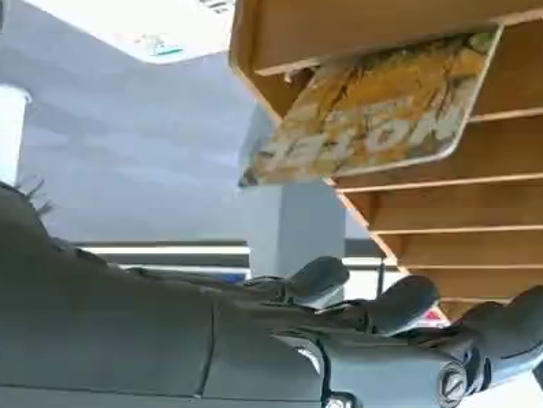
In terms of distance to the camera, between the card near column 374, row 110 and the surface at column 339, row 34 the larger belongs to the surface at column 339, row 34.
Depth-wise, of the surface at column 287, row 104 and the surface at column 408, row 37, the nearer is the surface at column 408, row 37.
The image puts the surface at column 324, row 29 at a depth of 15.7 centimeters.
